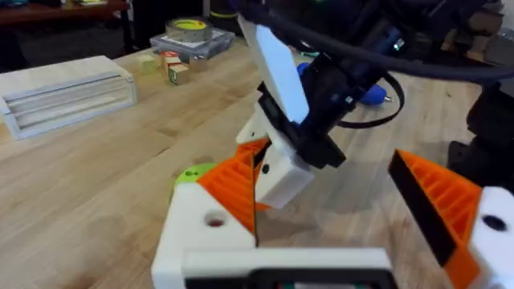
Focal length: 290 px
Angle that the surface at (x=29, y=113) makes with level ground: 74°
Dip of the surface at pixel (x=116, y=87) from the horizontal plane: 85°
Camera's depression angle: 37°
